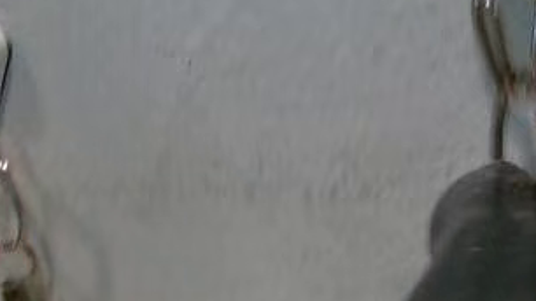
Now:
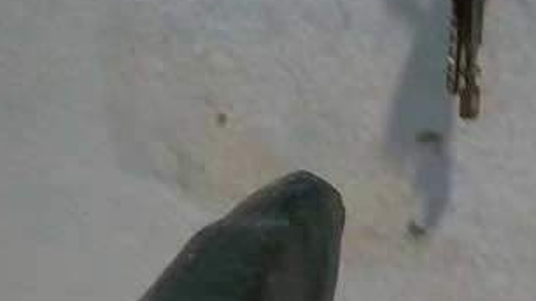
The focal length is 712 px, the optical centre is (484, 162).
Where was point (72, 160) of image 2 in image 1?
out of view
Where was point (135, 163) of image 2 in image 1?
out of view
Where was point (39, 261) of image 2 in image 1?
out of view
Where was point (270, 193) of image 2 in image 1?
on the gripper
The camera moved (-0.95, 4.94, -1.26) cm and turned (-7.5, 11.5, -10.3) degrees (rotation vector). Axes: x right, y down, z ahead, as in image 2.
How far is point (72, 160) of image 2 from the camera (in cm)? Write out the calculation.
Match in image 1: out of view, so can't triangulate
Depth by eye ≈ 24.6 cm
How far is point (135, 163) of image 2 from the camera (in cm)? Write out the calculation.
Match in image 1: out of view, so can't triangulate
Depth by eye ≈ 23.3 cm
